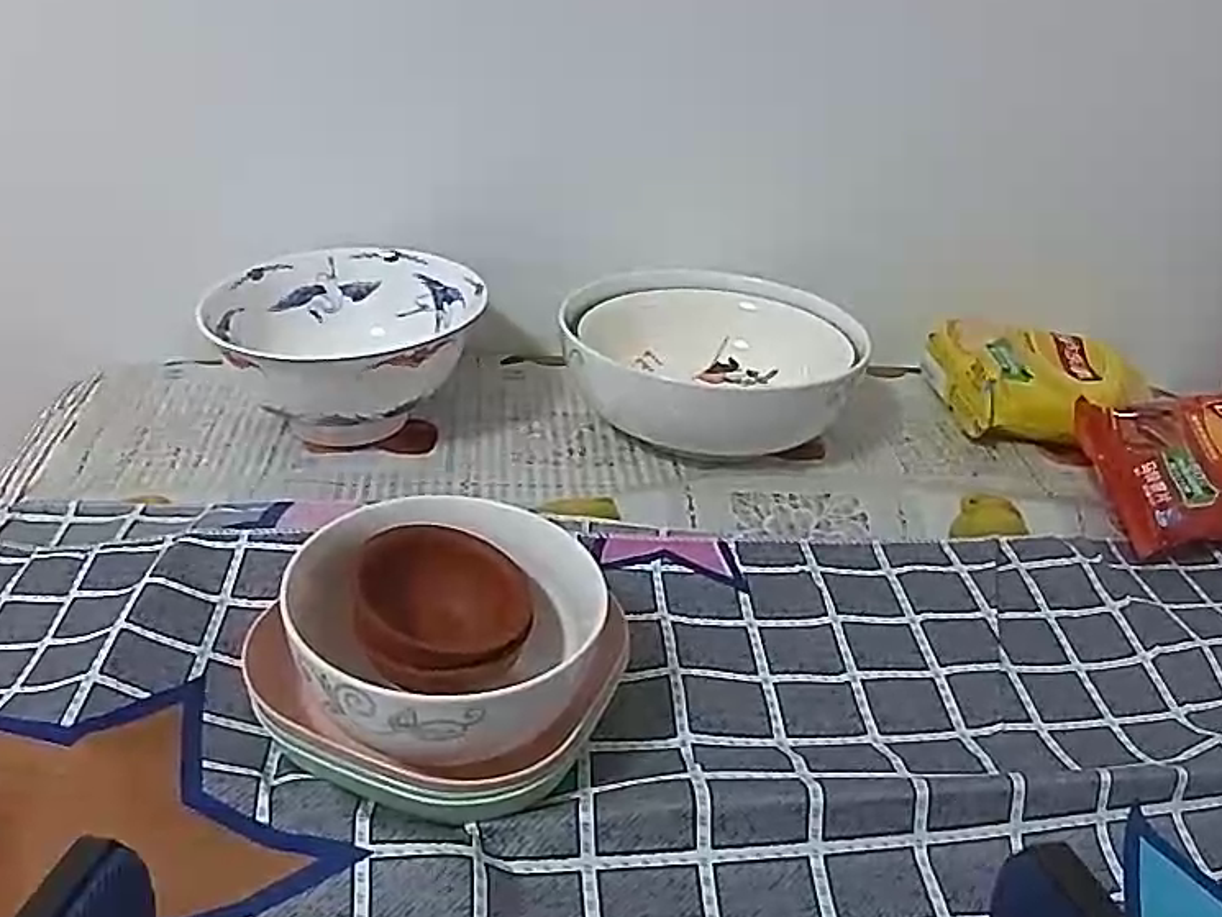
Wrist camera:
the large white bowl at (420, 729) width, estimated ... 4.6 inches.
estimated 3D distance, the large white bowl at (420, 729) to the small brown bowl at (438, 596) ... 3.2 inches.
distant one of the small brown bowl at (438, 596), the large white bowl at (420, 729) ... The small brown bowl.
